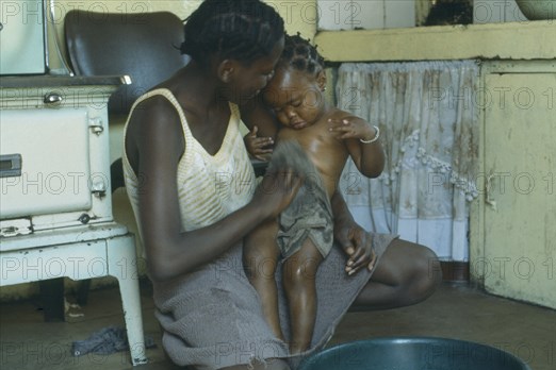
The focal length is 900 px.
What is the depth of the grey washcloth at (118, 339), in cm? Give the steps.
Opposite edges: (70, 351), (153, 340)
True span ~ 28.7 cm
Span in pixels = sqrt((153 - 70)**2 + (351 - 340)**2) = 84 px
Distance = focal length * true span / span in pixels = 900 * 28.7 / 84 = 307.5 cm
